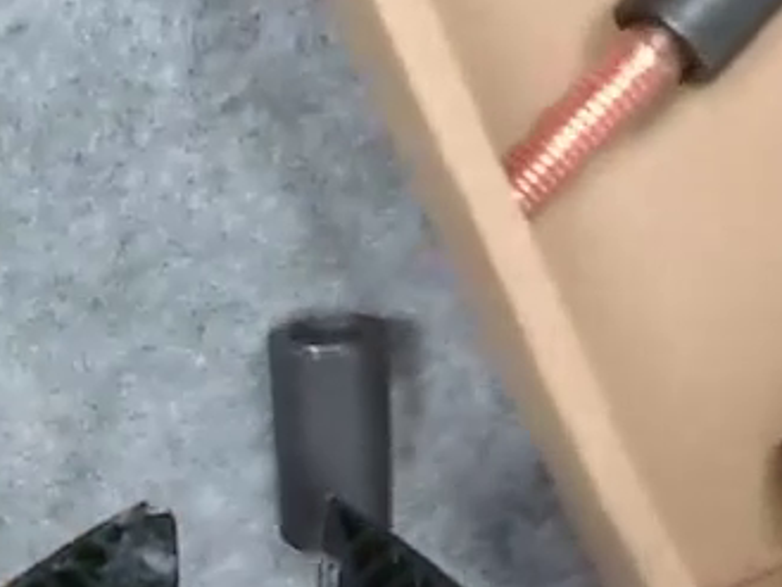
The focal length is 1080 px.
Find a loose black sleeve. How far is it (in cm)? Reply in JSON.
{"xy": [329, 424], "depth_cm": 16.5}
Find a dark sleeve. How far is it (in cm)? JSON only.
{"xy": [721, 3], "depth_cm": 14.9}
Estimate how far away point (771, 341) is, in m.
0.18
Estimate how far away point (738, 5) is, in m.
0.15
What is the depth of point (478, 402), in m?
0.18
